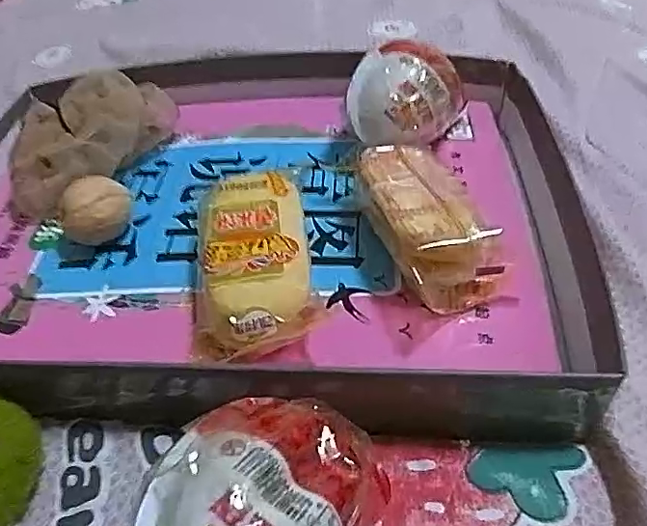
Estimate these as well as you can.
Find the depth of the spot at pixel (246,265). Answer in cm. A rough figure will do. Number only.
21
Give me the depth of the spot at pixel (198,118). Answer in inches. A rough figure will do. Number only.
14
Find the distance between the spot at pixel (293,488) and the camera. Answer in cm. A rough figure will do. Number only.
13
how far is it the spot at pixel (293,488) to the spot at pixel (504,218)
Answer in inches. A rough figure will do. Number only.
7
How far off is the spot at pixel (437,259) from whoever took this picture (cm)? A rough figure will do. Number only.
21
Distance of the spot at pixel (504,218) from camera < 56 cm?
yes
